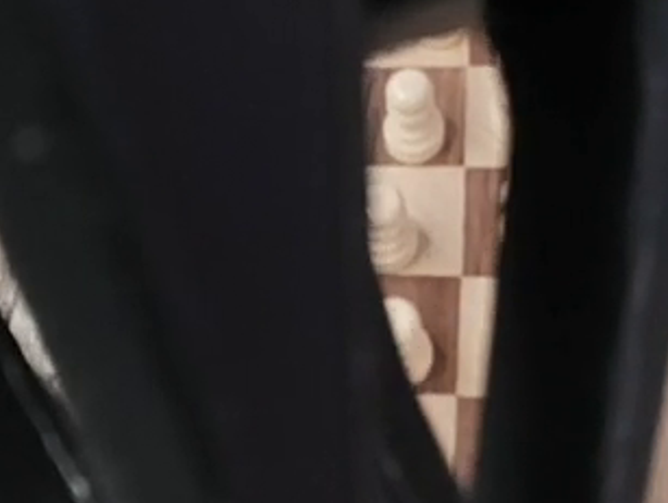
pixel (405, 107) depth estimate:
269 mm.
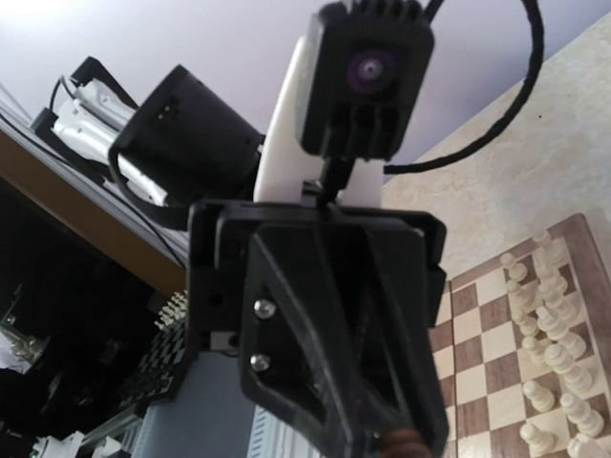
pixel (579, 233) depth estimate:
383 mm.
